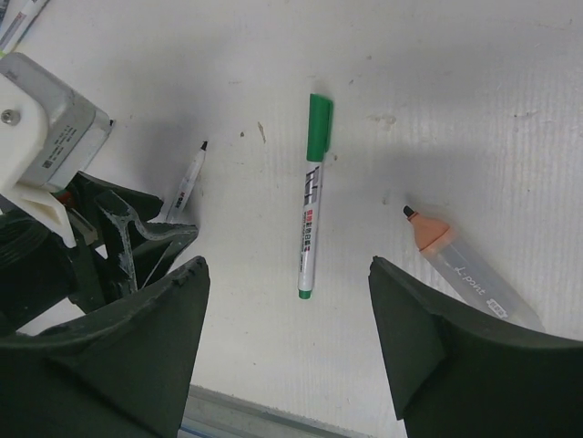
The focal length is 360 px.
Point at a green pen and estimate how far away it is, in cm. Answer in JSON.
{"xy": [321, 105], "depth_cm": 21.9}
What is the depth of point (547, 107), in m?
0.180
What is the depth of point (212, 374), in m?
0.327
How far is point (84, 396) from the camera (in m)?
0.061
